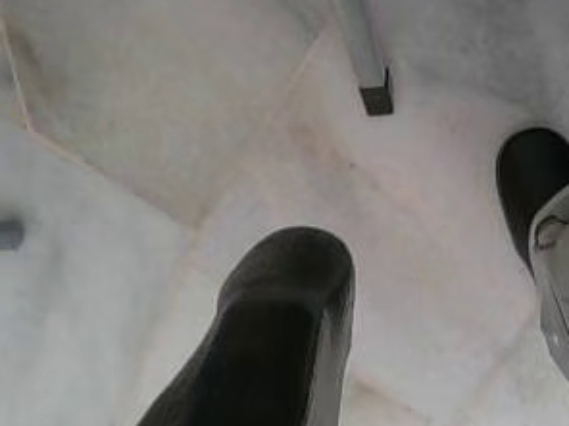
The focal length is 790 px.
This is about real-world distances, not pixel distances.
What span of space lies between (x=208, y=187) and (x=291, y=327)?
0.604 meters

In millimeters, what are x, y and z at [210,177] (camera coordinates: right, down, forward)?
(-59, -30, 672)

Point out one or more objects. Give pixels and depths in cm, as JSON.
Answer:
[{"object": "floor tiles", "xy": [145, 4], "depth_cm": 66.8}]

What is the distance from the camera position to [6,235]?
2.333 feet

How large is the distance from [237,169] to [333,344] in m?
0.584

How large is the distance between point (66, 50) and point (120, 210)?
0.461 ft

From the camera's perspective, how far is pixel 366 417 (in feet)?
2.178

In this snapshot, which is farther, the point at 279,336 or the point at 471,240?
the point at 471,240

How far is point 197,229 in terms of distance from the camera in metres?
0.681

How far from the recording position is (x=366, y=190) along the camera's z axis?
63.9 cm

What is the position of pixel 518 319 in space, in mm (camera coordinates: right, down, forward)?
(190, 88, 619)

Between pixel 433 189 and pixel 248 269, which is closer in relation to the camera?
pixel 248 269

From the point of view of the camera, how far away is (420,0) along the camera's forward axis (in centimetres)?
61.1

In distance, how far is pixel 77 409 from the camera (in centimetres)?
73.3

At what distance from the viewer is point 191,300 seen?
2.266ft

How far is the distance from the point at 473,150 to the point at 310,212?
0.471 ft

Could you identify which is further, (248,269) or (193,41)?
(193,41)

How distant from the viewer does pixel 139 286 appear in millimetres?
701
